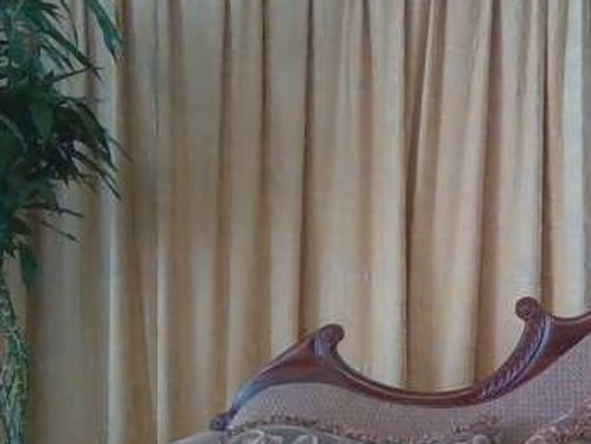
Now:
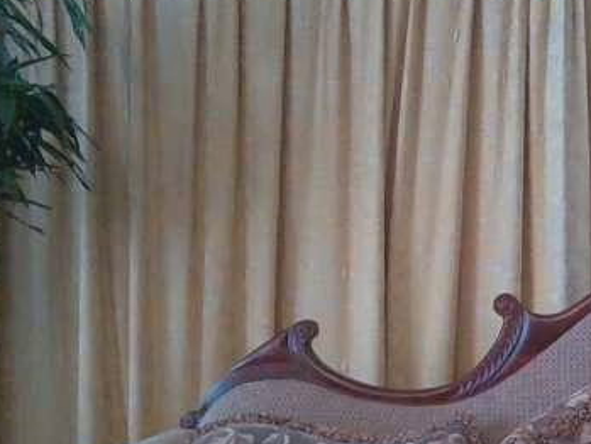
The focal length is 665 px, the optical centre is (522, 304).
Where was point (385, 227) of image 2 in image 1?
[406, 233]
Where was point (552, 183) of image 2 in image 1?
[571, 188]
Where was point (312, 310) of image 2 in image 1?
[337, 315]
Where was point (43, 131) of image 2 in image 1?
[76, 142]
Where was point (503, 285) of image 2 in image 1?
[524, 289]
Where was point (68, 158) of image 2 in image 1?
[100, 168]
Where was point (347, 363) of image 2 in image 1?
[371, 366]
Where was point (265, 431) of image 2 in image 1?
[293, 432]
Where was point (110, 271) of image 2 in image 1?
[139, 278]
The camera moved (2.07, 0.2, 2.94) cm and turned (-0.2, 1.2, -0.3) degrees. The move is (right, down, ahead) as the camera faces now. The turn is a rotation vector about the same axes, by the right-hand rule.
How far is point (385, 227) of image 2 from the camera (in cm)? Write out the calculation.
Match in image 1: (406, 233)
Lens distortion: small
With the camera's turn undone = (406, 233) rotated by (0.2, -1.2, 0.3) degrees = (392, 230)
Disparity in x = 392 − 385 = 7 px, too small to triangulate
Depth ≈ 229.9 cm
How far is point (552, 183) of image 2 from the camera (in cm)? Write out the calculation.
Match in image 1: (571, 188)
Lens distortion: small
With the camera's turn undone = (571, 188) rotated by (0.2, -1.2, 0.3) degrees = (558, 186)
Disparity in x = 558 − 552 = 6 px, too small to triangulate
Depth ≈ 224.4 cm
